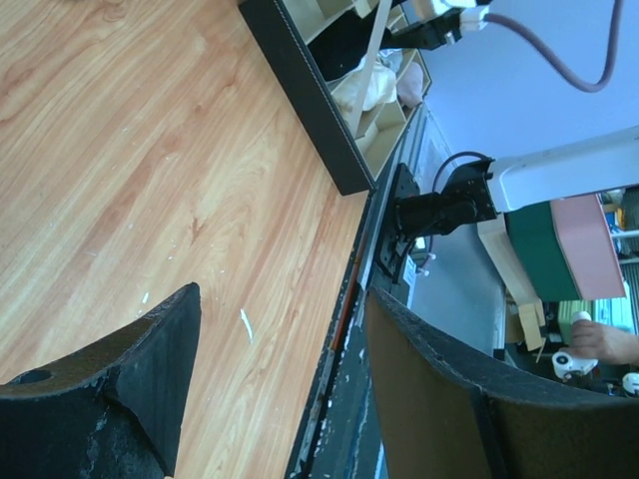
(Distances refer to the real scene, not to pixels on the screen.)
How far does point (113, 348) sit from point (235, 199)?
32.5cm

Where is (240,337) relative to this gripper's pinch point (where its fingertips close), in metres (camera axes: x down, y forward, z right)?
(0.069, 0.233, -0.058)

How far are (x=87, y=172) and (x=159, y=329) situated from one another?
0.240 meters

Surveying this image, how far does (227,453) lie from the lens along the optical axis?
13.75 inches

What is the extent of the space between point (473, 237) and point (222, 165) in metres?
0.716

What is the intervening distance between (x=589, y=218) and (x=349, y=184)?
23.28 inches

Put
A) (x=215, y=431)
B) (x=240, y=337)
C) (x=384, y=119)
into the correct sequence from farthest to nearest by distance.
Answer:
(x=384, y=119), (x=240, y=337), (x=215, y=431)

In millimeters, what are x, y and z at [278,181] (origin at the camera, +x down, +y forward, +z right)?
(-62, 458, -45)

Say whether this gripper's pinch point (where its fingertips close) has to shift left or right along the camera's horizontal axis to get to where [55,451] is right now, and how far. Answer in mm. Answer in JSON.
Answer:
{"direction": "left", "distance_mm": 21}

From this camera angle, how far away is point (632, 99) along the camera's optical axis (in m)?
0.753

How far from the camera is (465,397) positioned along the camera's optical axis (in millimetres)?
69

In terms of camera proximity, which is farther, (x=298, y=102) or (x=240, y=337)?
(x=298, y=102)

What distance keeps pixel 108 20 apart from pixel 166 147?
104 mm

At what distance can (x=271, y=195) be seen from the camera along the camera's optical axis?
0.446m

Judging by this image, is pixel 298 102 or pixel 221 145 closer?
pixel 221 145

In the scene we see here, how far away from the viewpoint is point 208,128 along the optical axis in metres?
0.388

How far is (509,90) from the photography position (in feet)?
2.621

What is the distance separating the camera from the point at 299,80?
47.5cm

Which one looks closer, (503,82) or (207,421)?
(207,421)

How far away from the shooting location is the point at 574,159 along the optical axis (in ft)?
1.666

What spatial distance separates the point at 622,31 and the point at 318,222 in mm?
567

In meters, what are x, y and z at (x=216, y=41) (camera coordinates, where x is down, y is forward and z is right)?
(-0.193, 0.414, -0.101)

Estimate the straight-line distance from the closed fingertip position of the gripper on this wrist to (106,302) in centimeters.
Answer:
19.5

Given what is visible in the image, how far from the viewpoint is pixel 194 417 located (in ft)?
1.080

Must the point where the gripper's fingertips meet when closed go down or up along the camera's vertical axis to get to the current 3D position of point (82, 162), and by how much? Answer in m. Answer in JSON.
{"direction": "up", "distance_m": 0.073}

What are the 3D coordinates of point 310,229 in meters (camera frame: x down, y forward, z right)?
(-0.012, 0.492, -0.012)

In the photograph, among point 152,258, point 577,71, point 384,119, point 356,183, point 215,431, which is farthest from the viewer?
point 577,71
